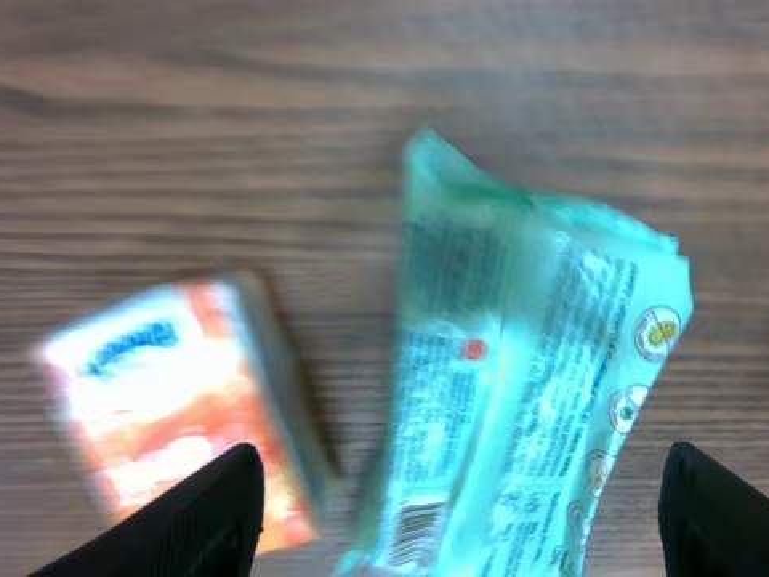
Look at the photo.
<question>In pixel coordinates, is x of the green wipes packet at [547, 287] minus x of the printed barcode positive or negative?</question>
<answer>positive</answer>
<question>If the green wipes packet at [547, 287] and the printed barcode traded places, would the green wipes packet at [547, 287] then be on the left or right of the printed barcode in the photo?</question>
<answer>left</answer>
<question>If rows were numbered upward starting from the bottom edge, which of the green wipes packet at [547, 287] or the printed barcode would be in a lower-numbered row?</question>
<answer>the printed barcode</answer>
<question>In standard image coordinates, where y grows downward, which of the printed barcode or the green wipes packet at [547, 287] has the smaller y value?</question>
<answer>the green wipes packet</answer>
